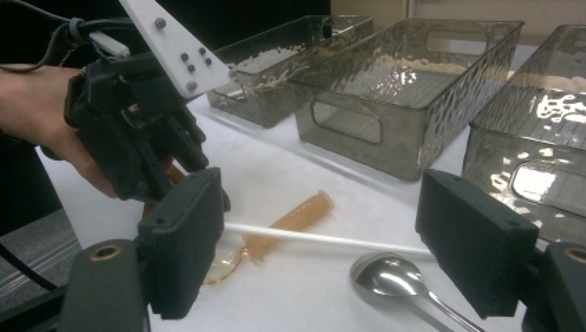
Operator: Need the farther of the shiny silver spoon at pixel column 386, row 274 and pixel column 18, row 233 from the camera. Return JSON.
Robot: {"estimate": "pixel column 18, row 233"}
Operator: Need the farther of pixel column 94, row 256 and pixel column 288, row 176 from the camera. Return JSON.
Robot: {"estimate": "pixel column 288, row 176"}
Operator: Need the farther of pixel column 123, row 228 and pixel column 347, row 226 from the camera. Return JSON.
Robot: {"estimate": "pixel column 123, row 228"}
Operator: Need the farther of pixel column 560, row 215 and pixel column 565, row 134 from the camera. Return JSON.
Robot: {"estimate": "pixel column 565, row 134"}
